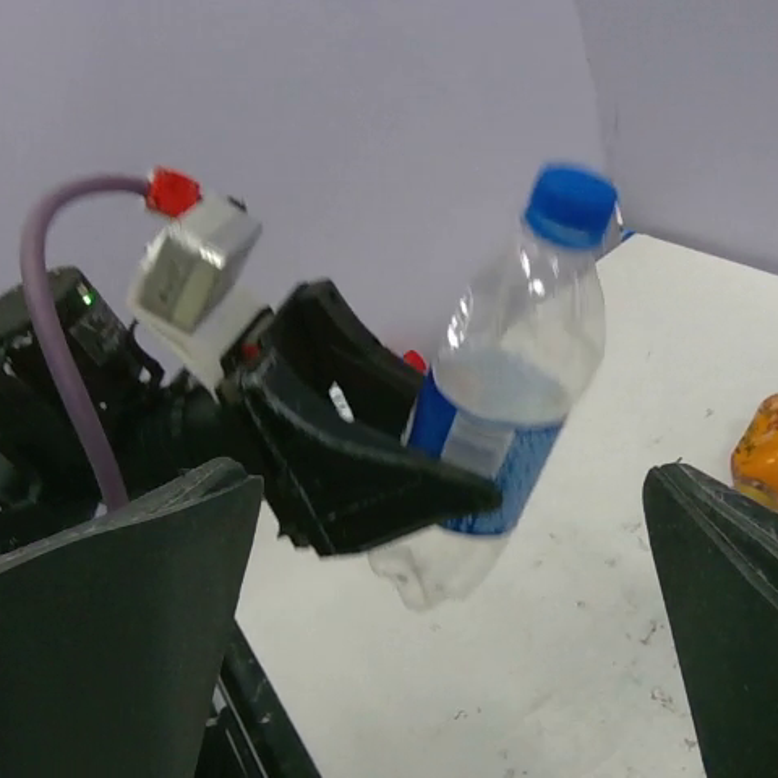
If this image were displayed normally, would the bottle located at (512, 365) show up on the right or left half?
right
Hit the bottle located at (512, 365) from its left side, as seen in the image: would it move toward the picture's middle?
no
